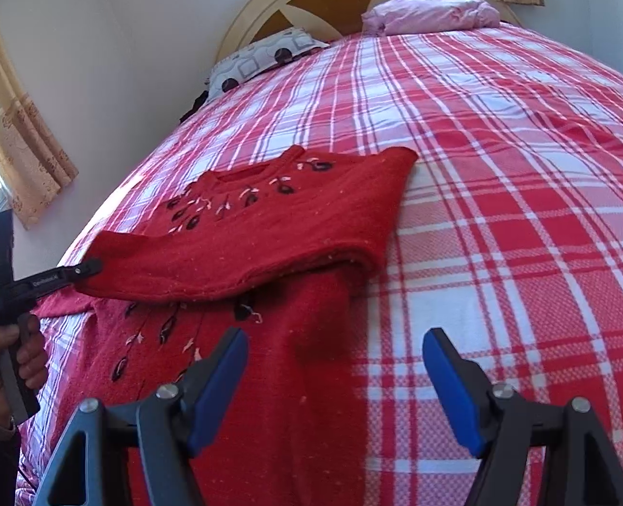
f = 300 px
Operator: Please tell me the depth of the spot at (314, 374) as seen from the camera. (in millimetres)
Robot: It's about 144 millimetres away.
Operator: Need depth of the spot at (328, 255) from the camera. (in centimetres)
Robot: It's roughly 18.6 centimetres from the lens.
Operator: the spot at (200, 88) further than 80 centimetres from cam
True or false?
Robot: True
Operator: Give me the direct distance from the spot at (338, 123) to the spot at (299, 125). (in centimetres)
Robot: It's about 7.8 centimetres.
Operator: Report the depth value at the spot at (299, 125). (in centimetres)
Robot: Looks like 46.2 centimetres.
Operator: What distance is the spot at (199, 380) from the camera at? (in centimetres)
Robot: It's about 8.1 centimetres away.
